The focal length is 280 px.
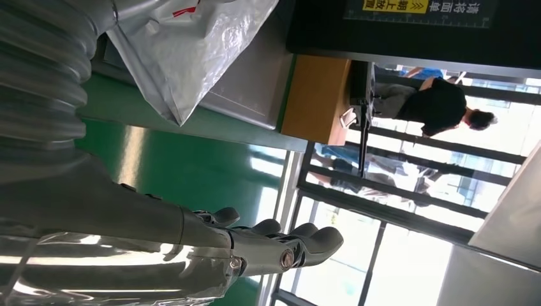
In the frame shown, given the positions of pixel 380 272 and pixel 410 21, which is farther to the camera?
pixel 380 272

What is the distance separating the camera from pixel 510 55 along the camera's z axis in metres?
0.37

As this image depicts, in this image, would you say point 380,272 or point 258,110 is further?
point 380,272

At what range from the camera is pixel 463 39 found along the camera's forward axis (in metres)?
0.39

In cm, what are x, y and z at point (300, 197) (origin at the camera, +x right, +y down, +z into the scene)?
(33.3, 44.6, 301.0)

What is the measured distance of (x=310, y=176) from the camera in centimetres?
296.4

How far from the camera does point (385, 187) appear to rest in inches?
105.11

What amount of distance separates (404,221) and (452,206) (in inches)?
16.92

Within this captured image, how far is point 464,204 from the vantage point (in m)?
2.41

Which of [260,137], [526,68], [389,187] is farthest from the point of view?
[389,187]

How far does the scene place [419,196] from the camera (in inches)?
100.30

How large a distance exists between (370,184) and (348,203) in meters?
0.29

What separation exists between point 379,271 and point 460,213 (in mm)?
912

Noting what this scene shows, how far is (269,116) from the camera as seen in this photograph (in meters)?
0.51

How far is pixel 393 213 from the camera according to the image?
2596 mm

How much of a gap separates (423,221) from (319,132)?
235.9 cm

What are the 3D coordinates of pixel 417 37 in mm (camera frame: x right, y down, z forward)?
(225, -182, 415)

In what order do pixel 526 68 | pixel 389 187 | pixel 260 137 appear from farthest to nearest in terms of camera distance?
pixel 389 187 > pixel 260 137 > pixel 526 68

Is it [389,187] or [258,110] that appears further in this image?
[389,187]

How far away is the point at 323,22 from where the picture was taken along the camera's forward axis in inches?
18.64

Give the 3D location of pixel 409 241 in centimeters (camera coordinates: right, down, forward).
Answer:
(132.0, 79.9, 257.0)

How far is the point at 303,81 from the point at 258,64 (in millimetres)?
221

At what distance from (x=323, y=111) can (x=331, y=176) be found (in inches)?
92.30
